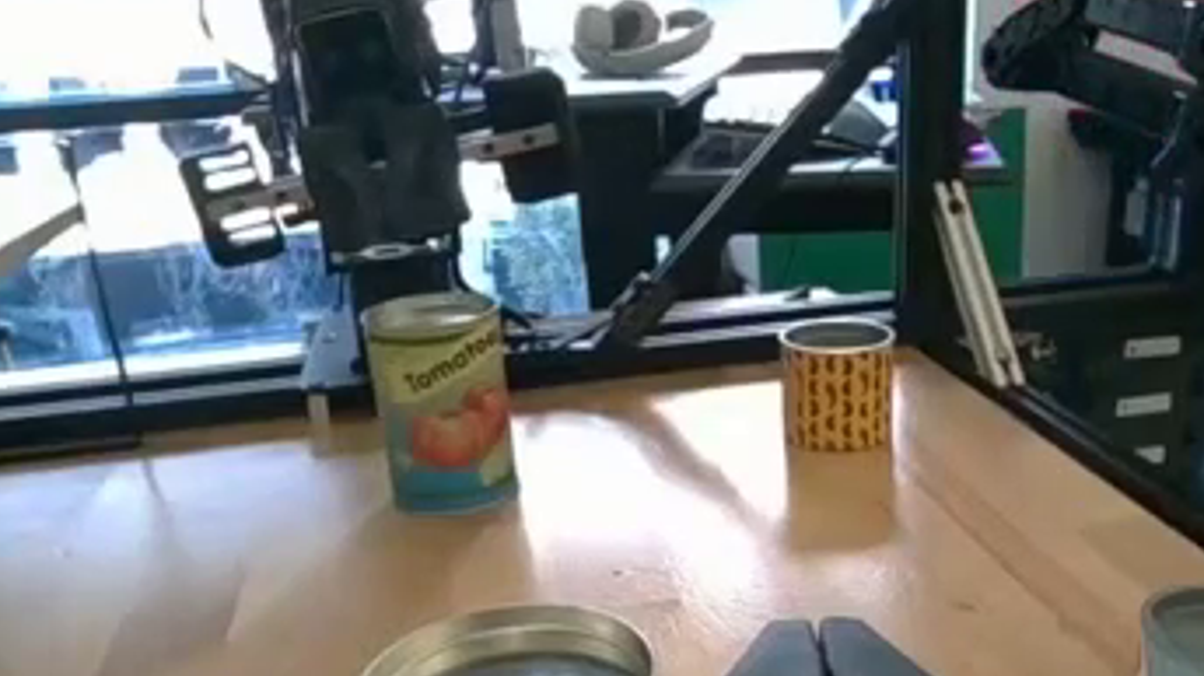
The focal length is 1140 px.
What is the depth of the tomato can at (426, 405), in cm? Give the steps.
True size: about 6.2 cm
Edges: (381, 413), (505, 392)
Size in the image = sqrt((505 - 381)^2 + (413 - 392)^2) = 126 px
Distance = focal length * true size / size in the image = 1140 * 6.2 / 126 = 56.1 cm
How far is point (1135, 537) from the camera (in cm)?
51.4
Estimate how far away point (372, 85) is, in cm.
53.5
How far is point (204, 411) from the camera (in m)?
0.719
